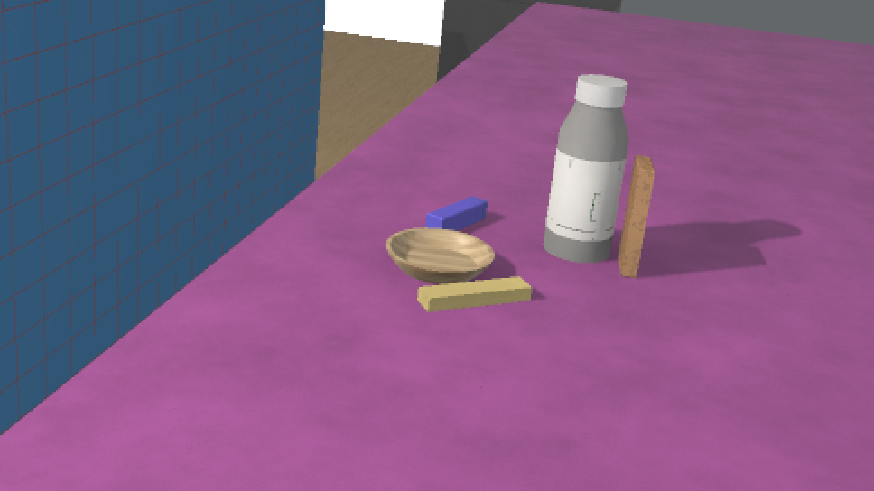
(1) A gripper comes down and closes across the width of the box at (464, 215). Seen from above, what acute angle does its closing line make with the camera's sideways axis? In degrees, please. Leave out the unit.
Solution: 34
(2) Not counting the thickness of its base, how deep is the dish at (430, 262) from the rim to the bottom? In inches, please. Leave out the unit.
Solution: 0.4
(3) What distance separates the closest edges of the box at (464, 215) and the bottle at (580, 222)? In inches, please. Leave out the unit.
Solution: 1.9
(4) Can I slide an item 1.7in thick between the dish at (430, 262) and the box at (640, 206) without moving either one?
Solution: yep
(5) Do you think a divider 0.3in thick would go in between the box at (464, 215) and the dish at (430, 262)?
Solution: yep
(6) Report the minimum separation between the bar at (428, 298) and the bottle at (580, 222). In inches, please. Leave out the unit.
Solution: 2.4
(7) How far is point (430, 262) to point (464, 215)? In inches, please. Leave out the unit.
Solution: 2.8
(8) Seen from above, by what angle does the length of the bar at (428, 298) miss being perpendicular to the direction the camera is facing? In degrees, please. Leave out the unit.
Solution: 25
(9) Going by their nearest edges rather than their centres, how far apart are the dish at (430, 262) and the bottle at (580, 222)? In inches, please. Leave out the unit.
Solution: 1.9
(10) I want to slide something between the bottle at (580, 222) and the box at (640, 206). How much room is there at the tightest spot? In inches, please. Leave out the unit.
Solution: 0.2
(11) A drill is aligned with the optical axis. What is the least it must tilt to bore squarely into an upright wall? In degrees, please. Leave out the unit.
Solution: 23
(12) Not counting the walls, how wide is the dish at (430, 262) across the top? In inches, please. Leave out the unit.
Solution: 2.4
